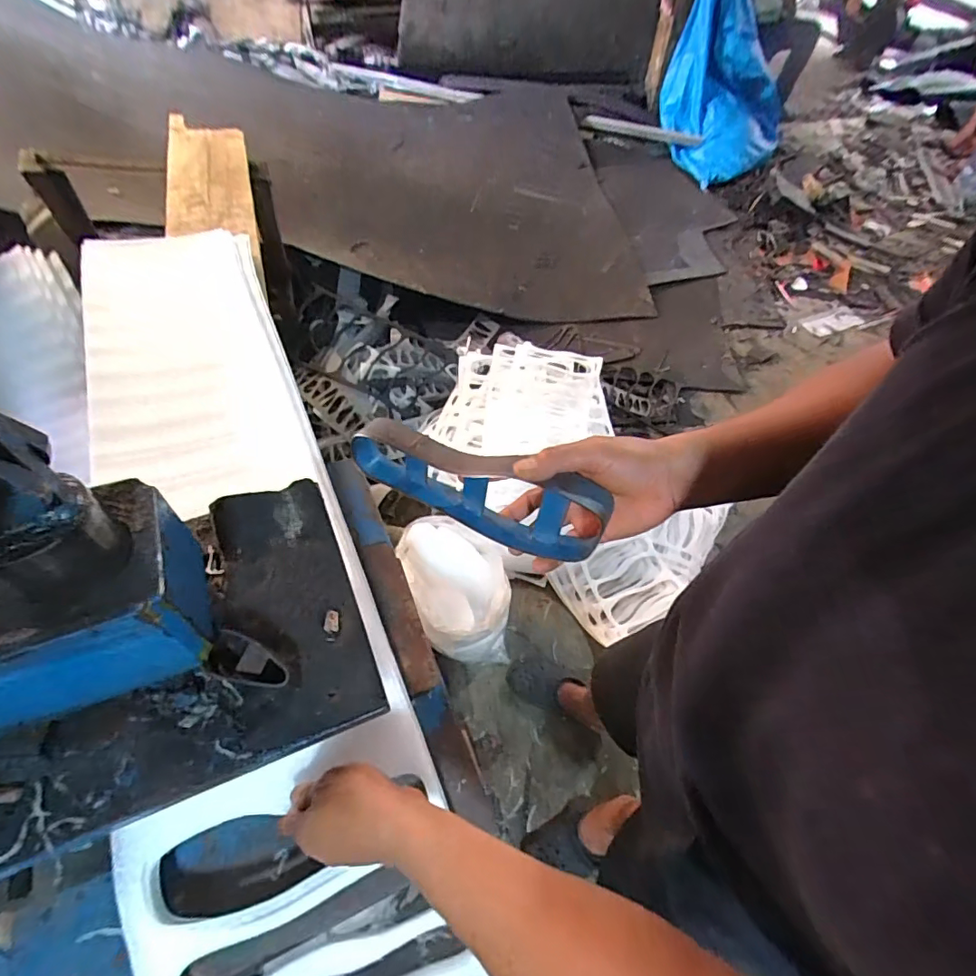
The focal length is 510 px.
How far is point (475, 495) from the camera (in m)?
0.401
